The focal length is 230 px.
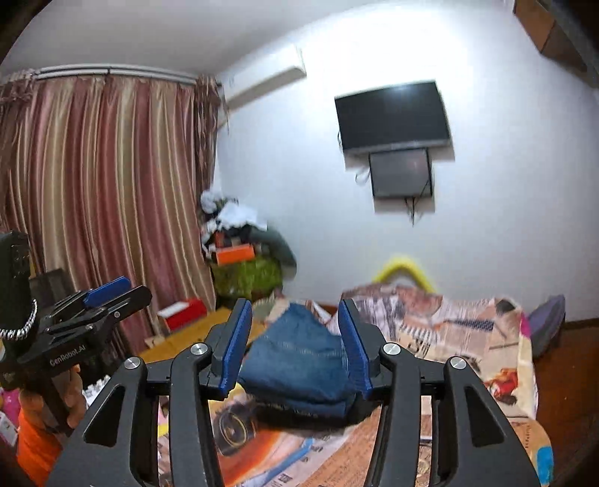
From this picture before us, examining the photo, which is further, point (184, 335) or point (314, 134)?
point (314, 134)

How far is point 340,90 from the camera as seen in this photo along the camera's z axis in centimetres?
133.0

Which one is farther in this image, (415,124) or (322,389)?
(415,124)

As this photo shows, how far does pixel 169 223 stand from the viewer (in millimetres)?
1596

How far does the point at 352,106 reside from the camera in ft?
4.183

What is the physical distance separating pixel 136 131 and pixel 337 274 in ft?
6.451

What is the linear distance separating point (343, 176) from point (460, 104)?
98.6 centimetres

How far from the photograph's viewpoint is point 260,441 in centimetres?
38.7

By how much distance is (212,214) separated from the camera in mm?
1975

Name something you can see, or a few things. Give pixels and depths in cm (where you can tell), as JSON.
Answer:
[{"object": "jeans", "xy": [300, 360], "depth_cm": 44.0}, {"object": "orange sleeve", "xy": [34, 442]}, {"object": "striped curtain", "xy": [105, 187], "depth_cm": 115.3}]

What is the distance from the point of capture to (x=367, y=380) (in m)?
0.072

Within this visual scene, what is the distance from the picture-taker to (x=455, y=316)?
61.9 cm

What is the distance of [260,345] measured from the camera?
0.463 metres

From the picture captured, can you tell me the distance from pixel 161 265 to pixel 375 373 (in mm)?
1761

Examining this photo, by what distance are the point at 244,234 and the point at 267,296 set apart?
52.3 cm

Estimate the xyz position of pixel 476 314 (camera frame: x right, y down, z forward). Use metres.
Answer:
(0.640, 0.232, 0.583)

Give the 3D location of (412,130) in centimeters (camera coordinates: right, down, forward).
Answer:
(72.0, -70.4, 111.6)

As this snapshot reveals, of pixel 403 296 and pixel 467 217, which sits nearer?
pixel 403 296
